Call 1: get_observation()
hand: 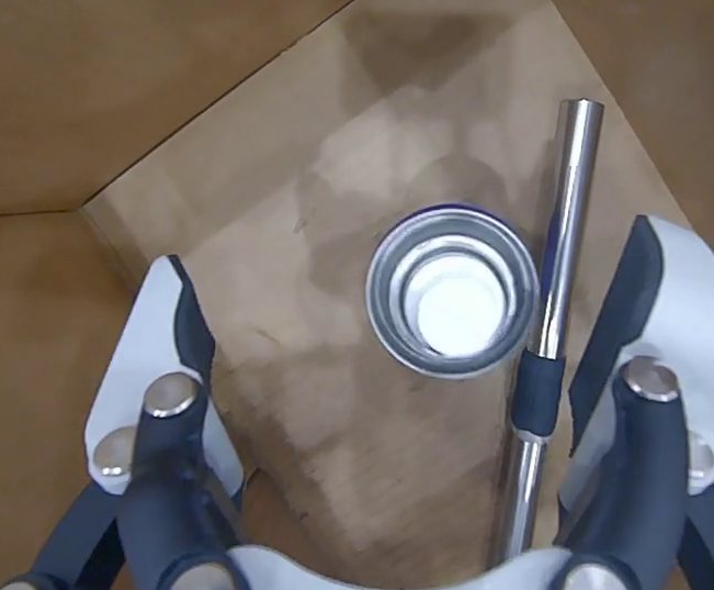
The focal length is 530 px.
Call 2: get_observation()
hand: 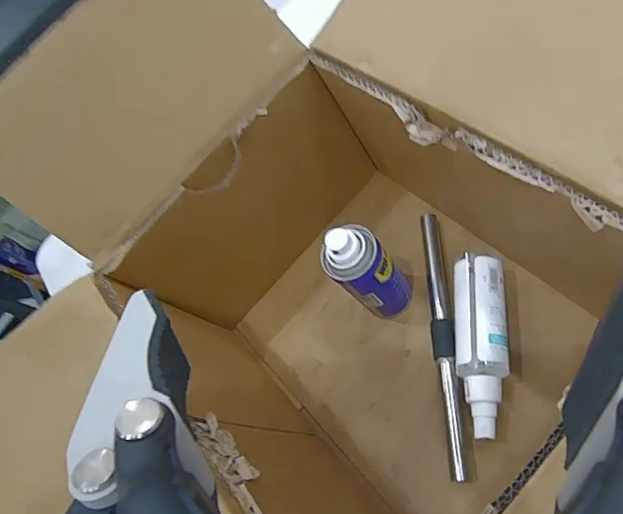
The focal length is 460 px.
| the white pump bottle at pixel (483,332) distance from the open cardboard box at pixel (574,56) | 19.2 cm |
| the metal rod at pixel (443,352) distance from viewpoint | 34.6 cm |
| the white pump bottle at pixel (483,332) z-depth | 31.7 cm |
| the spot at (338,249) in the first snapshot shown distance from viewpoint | 23.5 cm |
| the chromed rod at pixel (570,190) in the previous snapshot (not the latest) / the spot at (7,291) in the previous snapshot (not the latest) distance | 20.5 cm |
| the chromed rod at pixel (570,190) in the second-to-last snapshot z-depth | 19.4 cm |
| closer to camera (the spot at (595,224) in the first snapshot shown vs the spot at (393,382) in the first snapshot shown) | The spot at (595,224) in the first snapshot shown |
